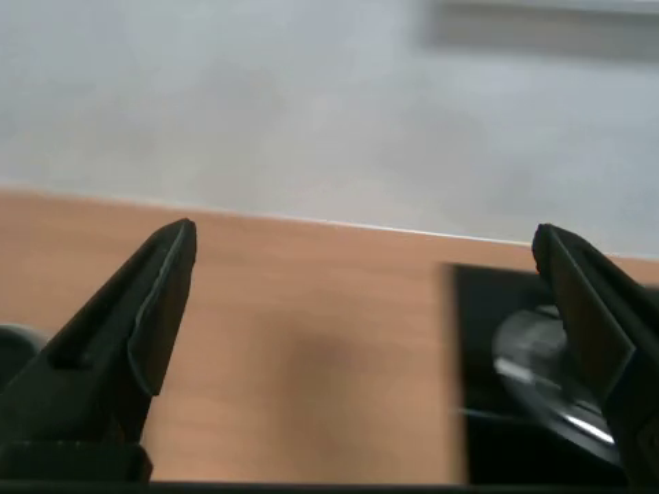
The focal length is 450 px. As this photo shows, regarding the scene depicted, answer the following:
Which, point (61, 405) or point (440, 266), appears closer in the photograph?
point (61, 405)

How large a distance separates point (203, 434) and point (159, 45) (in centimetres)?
50.8

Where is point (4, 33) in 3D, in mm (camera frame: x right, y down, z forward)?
(-464, -306, 641)

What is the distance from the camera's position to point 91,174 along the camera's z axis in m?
0.782

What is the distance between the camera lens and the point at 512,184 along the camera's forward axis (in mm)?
680

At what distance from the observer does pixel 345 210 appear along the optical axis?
0.751 metres

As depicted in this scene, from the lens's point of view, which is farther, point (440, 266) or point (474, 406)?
point (440, 266)

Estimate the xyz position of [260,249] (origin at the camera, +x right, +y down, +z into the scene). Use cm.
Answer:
(-10.9, 0.3, 71.3)

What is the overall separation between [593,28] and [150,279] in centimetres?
62.6

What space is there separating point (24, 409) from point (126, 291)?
0.091 feet

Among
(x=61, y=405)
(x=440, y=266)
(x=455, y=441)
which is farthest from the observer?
(x=440, y=266)

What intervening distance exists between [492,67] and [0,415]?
24.78 inches

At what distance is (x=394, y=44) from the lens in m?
0.574

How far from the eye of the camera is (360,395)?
1.669ft

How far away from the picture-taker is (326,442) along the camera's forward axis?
0.464m

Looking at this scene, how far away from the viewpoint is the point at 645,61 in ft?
1.798

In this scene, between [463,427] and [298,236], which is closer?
[463,427]

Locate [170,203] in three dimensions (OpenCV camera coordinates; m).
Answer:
(-0.281, -0.077, 0.798)

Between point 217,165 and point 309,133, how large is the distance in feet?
0.547

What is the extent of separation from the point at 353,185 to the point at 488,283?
254mm

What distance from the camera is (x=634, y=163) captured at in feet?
2.084

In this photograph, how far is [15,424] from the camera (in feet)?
0.206

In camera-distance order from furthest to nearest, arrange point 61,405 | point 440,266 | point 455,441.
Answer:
point 440,266
point 455,441
point 61,405
